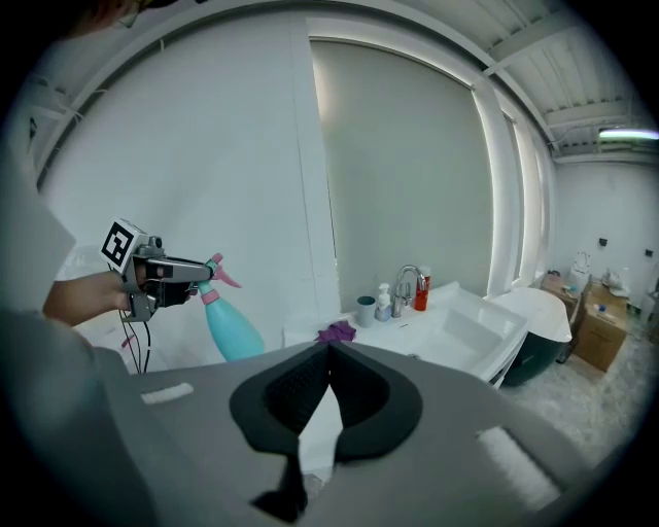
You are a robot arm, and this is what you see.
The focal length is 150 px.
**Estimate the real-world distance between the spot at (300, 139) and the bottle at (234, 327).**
64.0 centimetres.

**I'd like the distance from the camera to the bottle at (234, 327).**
23.9 centimetres.

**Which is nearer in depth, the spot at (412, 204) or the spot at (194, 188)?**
The spot at (194, 188).

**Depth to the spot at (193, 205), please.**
47.2 centimetres.

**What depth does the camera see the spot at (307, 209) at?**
55.8 centimetres.

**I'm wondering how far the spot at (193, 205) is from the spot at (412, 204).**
106.3 centimetres.

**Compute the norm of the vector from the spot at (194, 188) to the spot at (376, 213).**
83.3 centimetres.

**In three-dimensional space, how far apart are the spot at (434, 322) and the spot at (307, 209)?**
77.9 centimetres.

